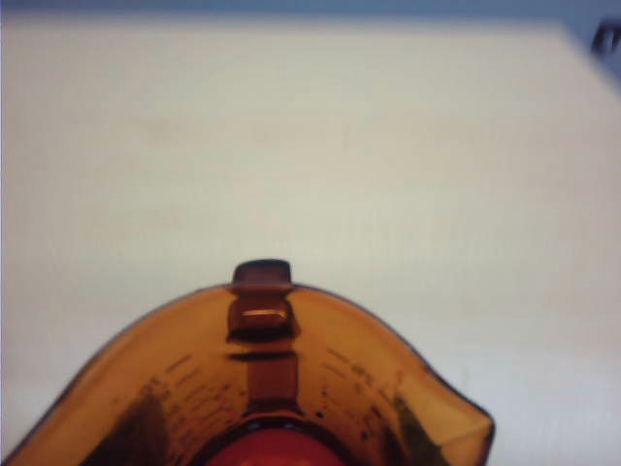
(1) Is the spot at pixel (471, 214) nearer the camera than the spot at pixel (42, 311) is?
Options: Yes | No
Solution: No
(2) the depth at the spot at pixel (451, 329)?
Options: 28.8 centimeters | 42.7 centimeters | 19.4 centimeters | 13.0 centimeters
Solution: 19.4 centimeters
(3) How far from the camera would you say the spot at pixel (316, 37) is?
Options: 20.8 centimeters | 42.2 centimeters
Solution: 42.2 centimeters
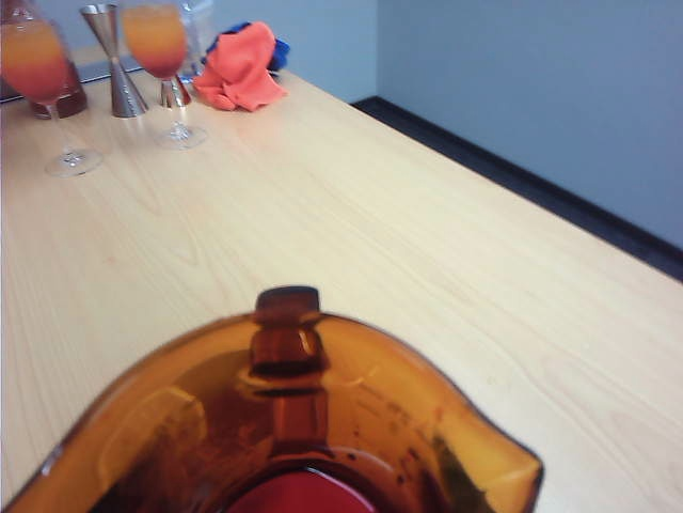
(4) Is the spot at pixel (562, 227) nearer the camera than the spot at pixel (349, 124) is?
Options: Yes | No
Solution: Yes
(5) the depth at the spot at pixel (292, 220)?
Options: 25.1 centimeters | 38.3 centimeters | 16.4 centimeters | 58.4 centimeters
Solution: 58.4 centimeters
(6) How far from the camera would you say the spot at pixel (616, 111) is?
Options: 46.9 centimeters | 154.4 centimeters | 25.8 centimeters | 85.1 centimeters
Solution: 154.4 centimeters
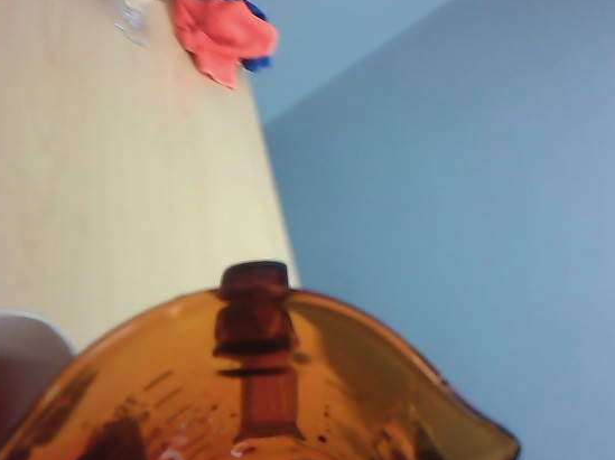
(7) Is the spot at pixel (101, 30) nearer the camera than the spot at pixel (395, 21) is?
Options: No | Yes
Solution: Yes
(8) the depth at the spot at pixel (196, 285)?
Options: 111.1 centimeters | 54.0 centimeters
Solution: 54.0 centimeters
(9) How far from the camera would you say the spot at pixel (295, 243) is?
Options: 218.7 centimeters | 130.6 centimeters
Solution: 218.7 centimeters
